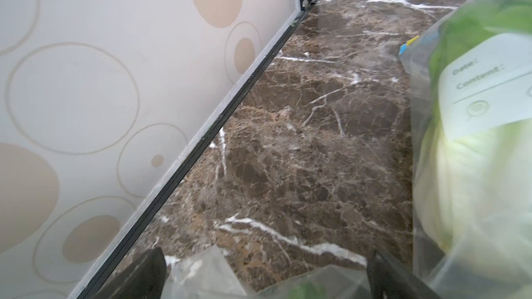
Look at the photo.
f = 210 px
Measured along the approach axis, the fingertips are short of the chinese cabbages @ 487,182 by 3 cm.
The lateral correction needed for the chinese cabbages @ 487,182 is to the right.
